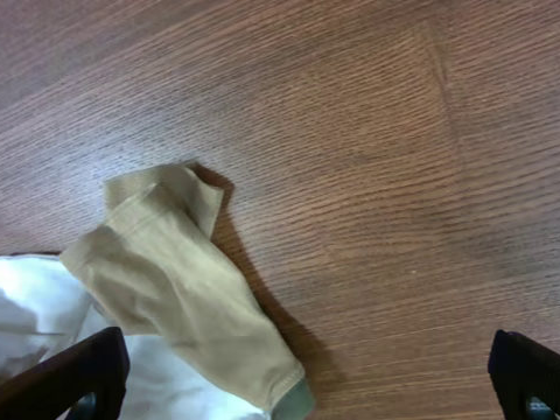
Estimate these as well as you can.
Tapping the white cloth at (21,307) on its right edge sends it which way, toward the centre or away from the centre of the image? away from the centre
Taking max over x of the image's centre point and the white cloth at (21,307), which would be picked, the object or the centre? the centre
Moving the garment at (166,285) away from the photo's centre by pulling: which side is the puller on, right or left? left
